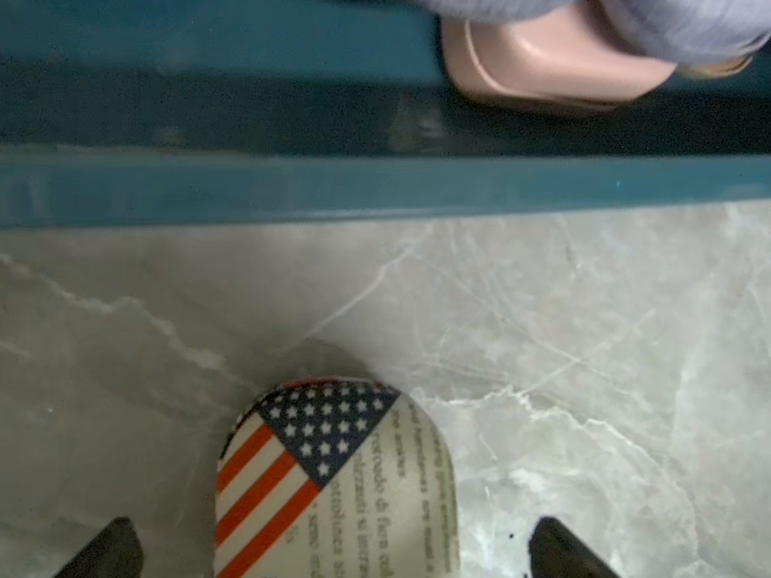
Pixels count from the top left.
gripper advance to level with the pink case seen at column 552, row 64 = 2.9 in
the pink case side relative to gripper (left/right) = Right
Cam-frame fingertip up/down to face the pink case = Up
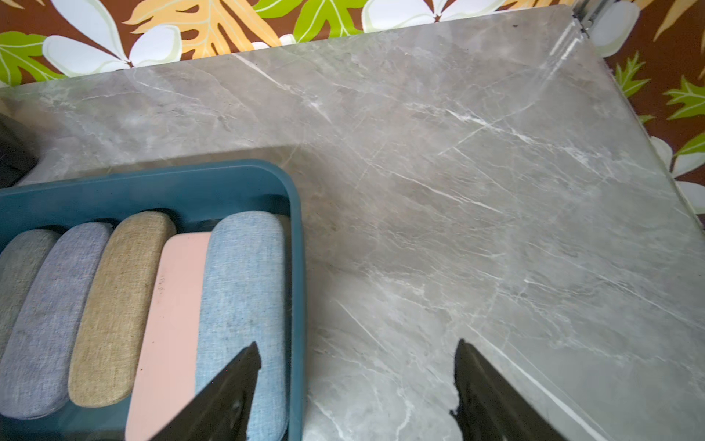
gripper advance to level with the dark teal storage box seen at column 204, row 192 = 6.6 in
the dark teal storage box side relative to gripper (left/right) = Left
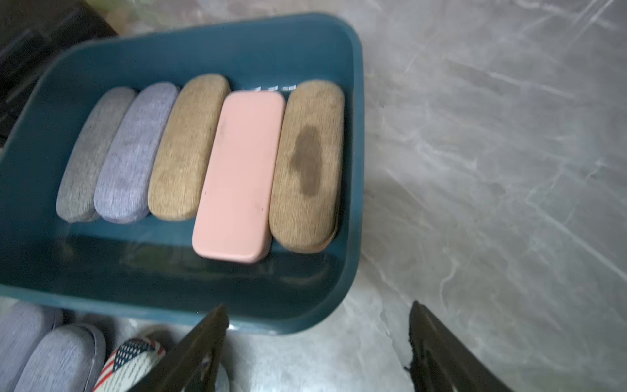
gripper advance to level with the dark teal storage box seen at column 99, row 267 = 4.6 in
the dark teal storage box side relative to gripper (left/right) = Left
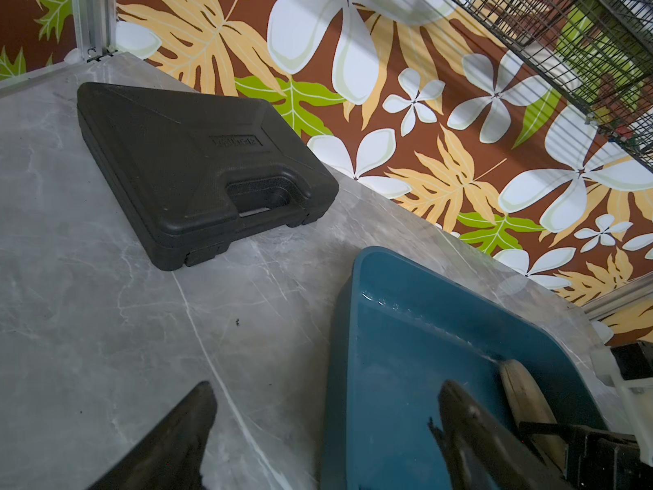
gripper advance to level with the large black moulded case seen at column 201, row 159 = 8.4 in
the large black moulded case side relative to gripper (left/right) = Left
